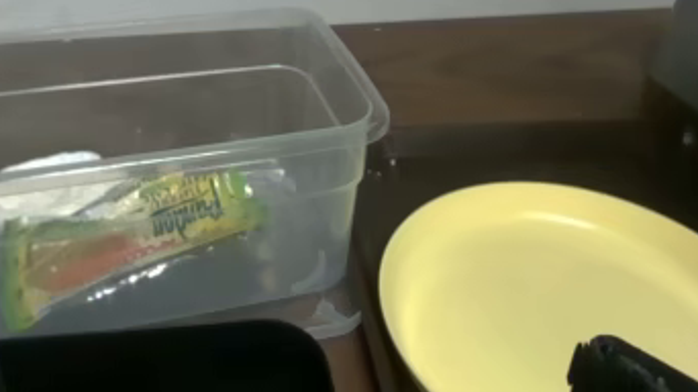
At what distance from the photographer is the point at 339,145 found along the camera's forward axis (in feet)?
0.865

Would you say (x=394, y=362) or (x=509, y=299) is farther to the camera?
(x=509, y=299)

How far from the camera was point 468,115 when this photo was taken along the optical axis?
50.0 cm

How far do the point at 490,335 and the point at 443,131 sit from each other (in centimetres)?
17.1

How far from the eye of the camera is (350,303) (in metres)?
0.327

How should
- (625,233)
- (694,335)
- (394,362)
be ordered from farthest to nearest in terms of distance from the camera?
(625,233) → (694,335) → (394,362)

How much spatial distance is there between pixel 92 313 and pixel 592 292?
0.242 meters

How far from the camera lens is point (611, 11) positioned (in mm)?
693

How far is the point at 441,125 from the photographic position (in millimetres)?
457

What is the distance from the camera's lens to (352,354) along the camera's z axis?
309 mm

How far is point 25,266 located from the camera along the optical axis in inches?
9.97

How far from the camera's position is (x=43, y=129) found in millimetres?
346

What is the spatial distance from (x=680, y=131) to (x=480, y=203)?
19.2cm

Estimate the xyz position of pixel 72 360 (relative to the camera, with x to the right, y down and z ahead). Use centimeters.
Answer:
(-10.8, 6.4, 25.3)

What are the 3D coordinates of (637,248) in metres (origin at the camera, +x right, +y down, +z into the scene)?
(0.153, 0.027, 0.373)

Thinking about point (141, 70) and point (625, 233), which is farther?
point (625, 233)

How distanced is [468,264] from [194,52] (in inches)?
7.28

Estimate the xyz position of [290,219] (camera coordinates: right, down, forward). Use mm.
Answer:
(-25, 10, 283)

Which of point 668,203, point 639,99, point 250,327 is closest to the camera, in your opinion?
point 250,327

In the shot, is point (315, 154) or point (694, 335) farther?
point (694, 335)

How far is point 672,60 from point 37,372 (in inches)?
20.26

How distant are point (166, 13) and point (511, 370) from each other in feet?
1.390

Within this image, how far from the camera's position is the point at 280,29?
0.354 meters
